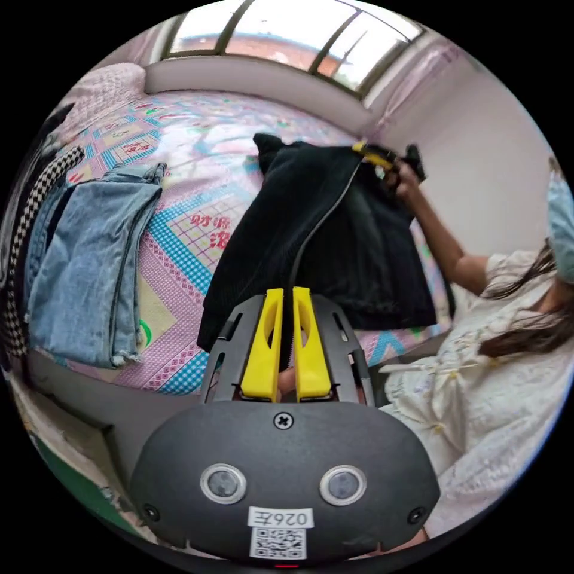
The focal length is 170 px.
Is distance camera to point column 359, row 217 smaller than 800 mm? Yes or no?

Yes.

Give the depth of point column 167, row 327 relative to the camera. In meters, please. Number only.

0.207

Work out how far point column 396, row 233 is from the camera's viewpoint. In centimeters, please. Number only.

52.3

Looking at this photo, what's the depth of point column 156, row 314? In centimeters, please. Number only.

20.6

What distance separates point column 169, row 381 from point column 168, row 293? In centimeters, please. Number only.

13.2

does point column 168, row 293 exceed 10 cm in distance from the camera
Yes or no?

Yes.

